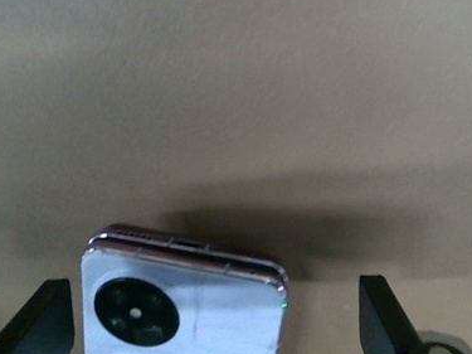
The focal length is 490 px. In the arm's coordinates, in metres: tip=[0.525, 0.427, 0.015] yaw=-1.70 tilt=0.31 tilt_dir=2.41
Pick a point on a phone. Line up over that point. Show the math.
Phone: at (181, 333)
Spot straight below the gripper: (218, 279)
Error right in the image ~ -0.014 m
Error up in the image ~ -0.025 m
Image right, in the arm's axes = (cos(yaw), sin(yaw)) = (cos(-1.70), sin(-1.70)) = (-0.129, -0.992)
Image up, in the arm's axes = (-sin(yaw), cos(yaw)) = (0.992, -0.129)
Move = error right * image right + error up * image up = -0.014 * (-0.129, -0.992) + (-0.025) * (0.992, -0.129) = (-0.023, 0.017) m
Target = tip + move = (0.525, 0.427) + (-0.023, 0.017) = (0.502, 0.444) m
Length of the move = sqrt((-0.023)**2 + 0.017**2) = 0.029 m
Lined up before moving (within 0.02 m)? 0.029 >= 0.02, so no
